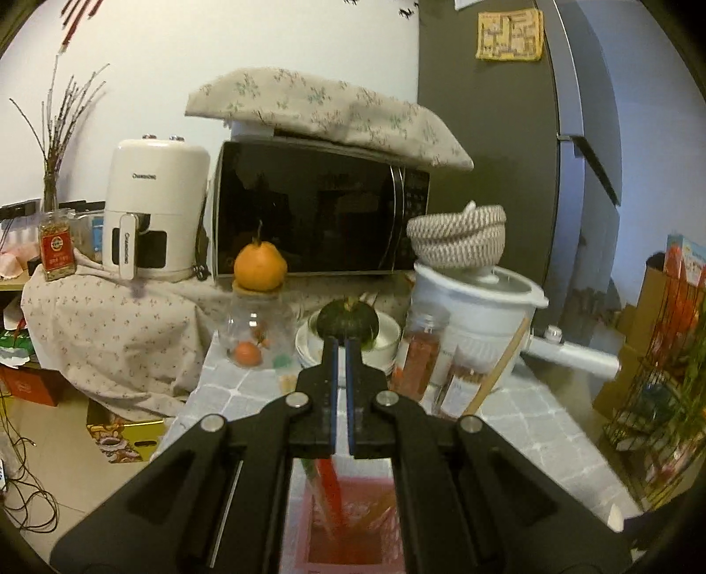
Which sits further from the lens, the microwave near (317, 212) or the orange near (260, 265)? Use a full sentence.

Between the orange near (260, 265) and the microwave near (317, 212), the greater distance from the camera belongs to the microwave.

I'd like the distance from the camera to the spot at (170, 438). I need it in millimetres. Use a full sentence.

Along the camera's viewing axis, the spot at (170, 438) is 230 mm out.

What distance separates the microwave near (317, 212) from the orange near (260, 265) in millimetres? Use a full sentence.

Measured point to point, the microwave near (317, 212) and the orange near (260, 265) are 173 mm apart.

Could you estimate how far the spot at (562, 273) is from the camera in millimetres? Use a full sentence.

Measured from the camera, the spot at (562, 273) is 439 mm away.

Estimate how far from the lens the red spoon near (328, 486) is. I need it in millimetres. Use a full sentence.

In camera coordinates, the red spoon near (328, 486) has a depth of 138 mm.

